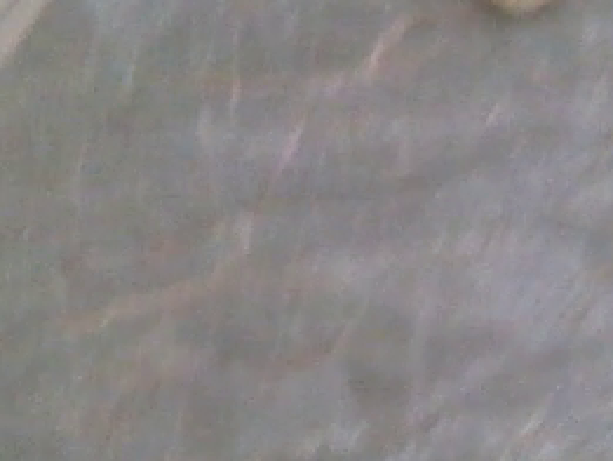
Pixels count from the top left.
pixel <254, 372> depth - 25.5 cm
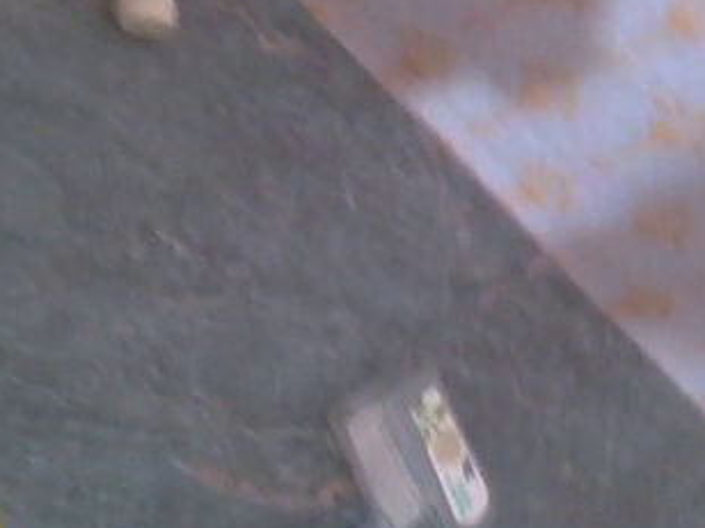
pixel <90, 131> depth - 50.1 cm
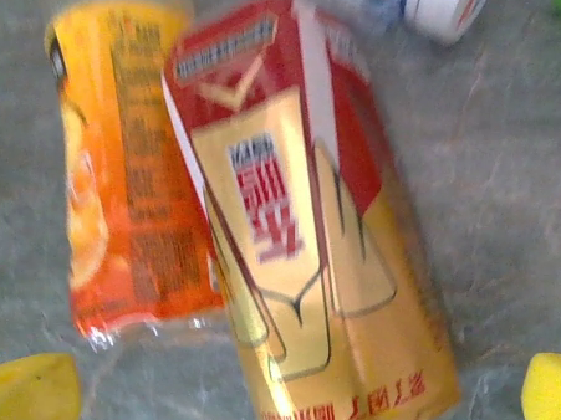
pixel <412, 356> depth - 13.3 cm
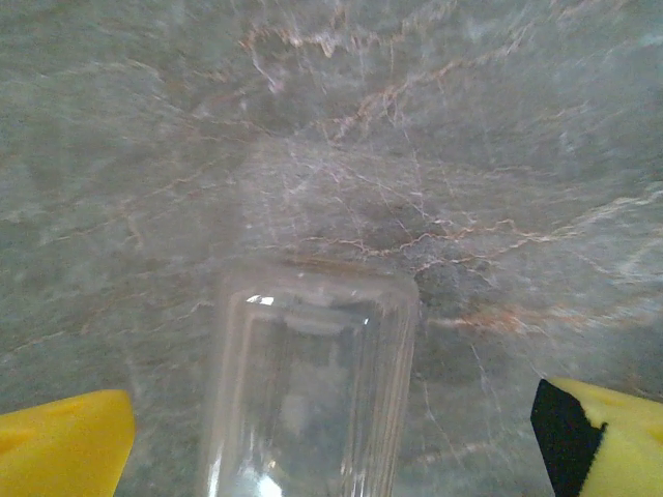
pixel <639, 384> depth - 14.3 cm
